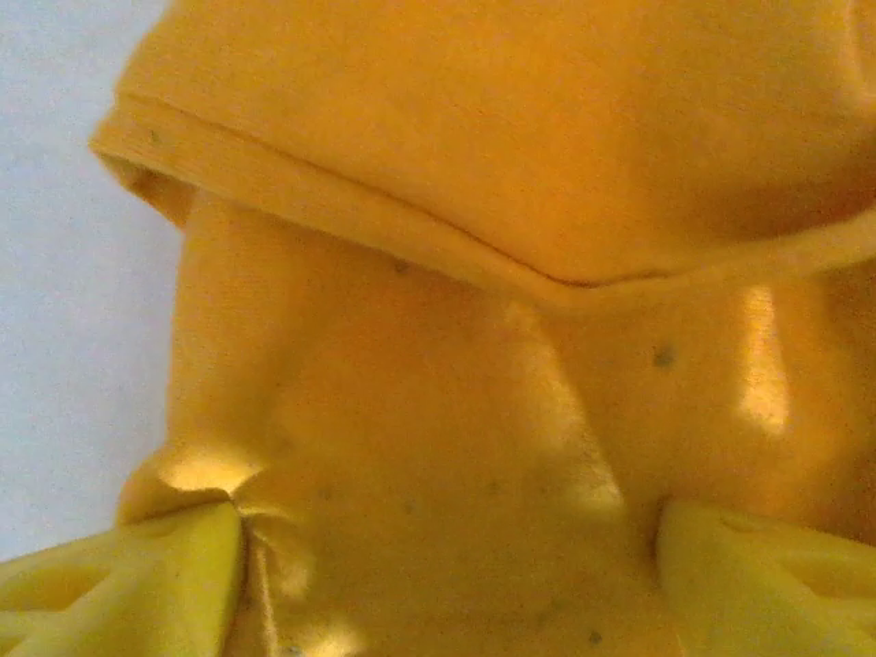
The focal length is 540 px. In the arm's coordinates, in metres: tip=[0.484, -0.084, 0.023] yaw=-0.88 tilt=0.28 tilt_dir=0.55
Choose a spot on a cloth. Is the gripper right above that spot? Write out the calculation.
Cloth: pixel (527, 267)
Going straight down, the gripper lands at: (447, 528)
Gap right in the image ≈ 0.011 m
Gap up in the image ≈ 0.046 m
Image right, in the arm's axes = (cos(yaw), sin(yaw)) = (cos(-0.88), sin(-0.88)) = (0.637, -0.771)
Image up, in the arm's axes = (-sin(yaw), cos(yaw)) = (0.771, 0.637)
Move = gap right × image right + gap up × image up = 0.011 × (0.637, -0.771) + 0.046 × (0.771, 0.637) = (0.042, 0.021) m
Target = tip + move = (0.484, -0.084) + (0.042, 0.021) = (0.526, -0.063) m
Distance to move = √(0.042² + 0.021²) = 0.047 m
Lined up (within 0.02 m)? 0.047 ≥ 0.02, so no
